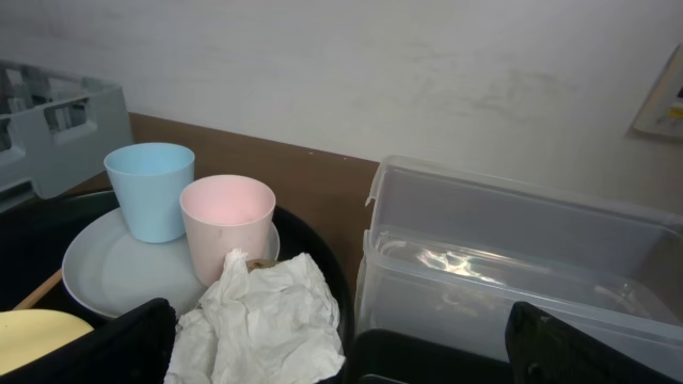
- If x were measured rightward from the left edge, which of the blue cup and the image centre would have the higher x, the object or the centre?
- The centre
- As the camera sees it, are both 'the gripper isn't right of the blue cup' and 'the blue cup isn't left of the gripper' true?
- No
